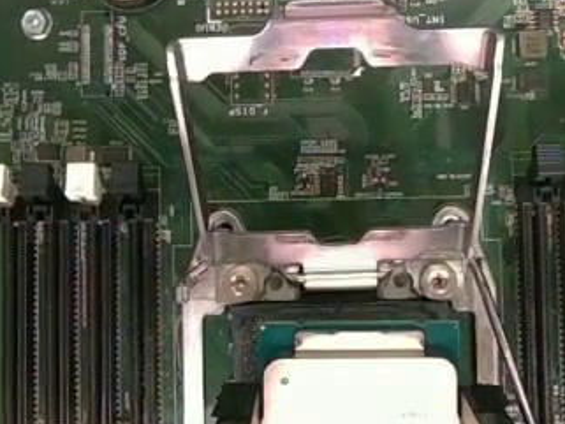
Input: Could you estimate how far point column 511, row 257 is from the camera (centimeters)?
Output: Roughly 17 cm from the viewpoint.
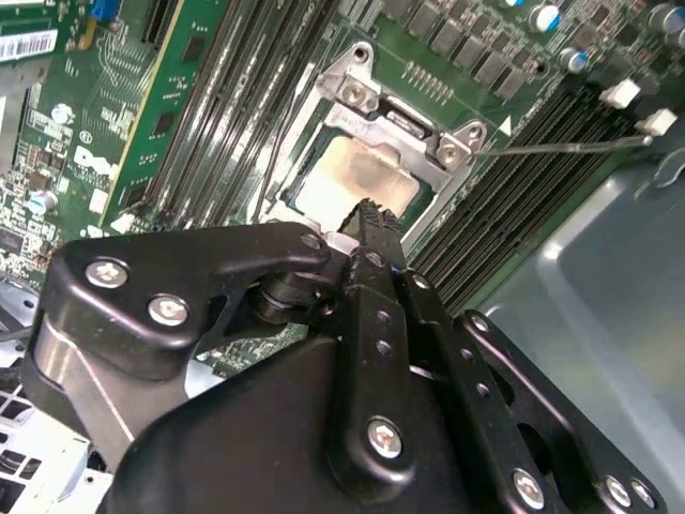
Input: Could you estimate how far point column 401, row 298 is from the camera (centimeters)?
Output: Roughly 12 cm from the viewpoint.
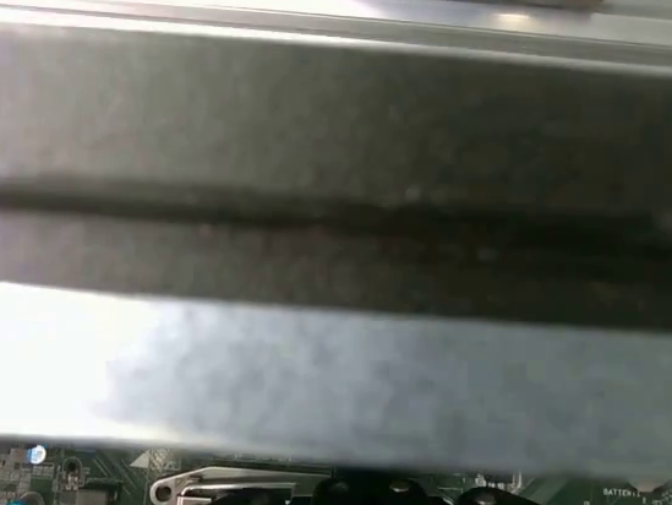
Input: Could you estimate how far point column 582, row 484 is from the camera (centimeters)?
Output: Roughly 17 cm from the viewpoint.
